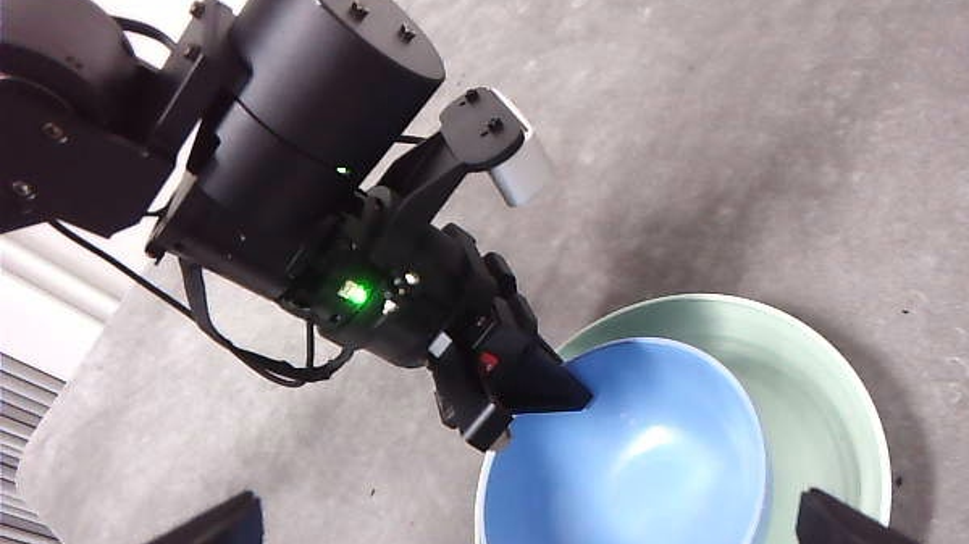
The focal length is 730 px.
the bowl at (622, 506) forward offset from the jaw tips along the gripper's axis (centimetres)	19
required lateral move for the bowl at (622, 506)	right
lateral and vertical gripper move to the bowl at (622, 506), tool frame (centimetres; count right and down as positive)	(4, 13)
